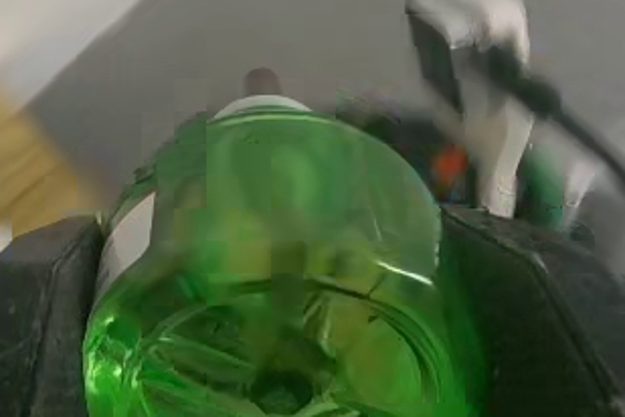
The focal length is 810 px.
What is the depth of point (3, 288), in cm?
7.8
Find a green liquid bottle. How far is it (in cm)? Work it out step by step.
Location: (284, 349)
Endpoints: (99, 272), (477, 350)
Size in the image = sqrt((477 - 99)^2 + (350 - 272)^2) = 386 px
Actual size: about 4.1 cm
Depth = focal length * actual size / size in the image = 810 * 4.1 / 386 = 8.6 cm
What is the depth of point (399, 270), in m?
0.077
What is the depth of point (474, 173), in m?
0.251
